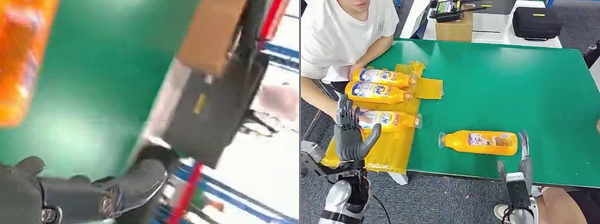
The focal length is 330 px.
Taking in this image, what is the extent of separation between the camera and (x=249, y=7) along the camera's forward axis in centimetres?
88.4

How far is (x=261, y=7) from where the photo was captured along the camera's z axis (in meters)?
0.876

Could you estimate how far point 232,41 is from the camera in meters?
0.935

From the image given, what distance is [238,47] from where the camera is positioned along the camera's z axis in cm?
93.7

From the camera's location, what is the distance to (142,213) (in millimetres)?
1090
